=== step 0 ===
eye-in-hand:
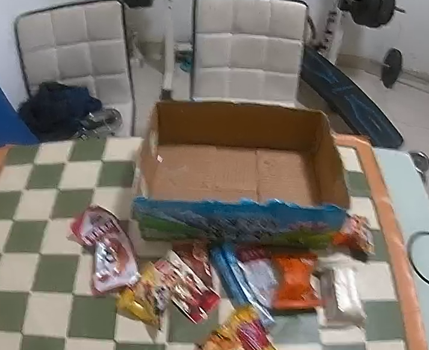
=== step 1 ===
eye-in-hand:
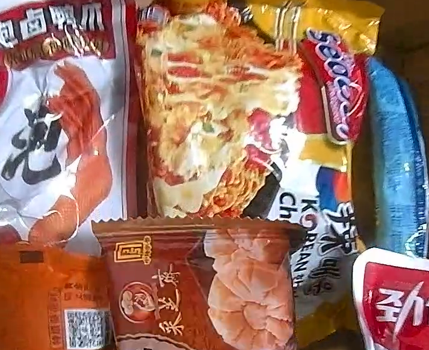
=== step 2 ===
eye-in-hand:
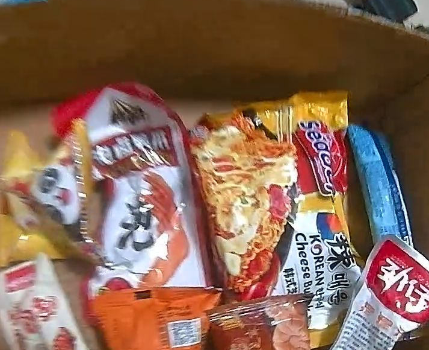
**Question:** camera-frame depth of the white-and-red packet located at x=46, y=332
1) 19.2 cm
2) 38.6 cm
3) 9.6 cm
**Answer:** 1

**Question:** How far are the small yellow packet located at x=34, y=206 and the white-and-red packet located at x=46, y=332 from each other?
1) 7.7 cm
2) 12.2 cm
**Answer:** 1

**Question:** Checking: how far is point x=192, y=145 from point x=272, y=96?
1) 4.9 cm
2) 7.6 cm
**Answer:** 2

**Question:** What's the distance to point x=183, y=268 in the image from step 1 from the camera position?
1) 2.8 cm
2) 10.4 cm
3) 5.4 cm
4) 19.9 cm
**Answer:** 2

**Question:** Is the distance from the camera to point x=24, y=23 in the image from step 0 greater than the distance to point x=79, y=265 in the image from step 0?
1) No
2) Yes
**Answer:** 2

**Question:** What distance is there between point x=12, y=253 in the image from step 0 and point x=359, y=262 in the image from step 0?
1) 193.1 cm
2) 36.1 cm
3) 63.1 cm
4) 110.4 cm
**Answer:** 3

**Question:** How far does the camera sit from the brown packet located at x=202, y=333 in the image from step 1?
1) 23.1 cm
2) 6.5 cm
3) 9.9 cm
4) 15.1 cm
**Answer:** 3

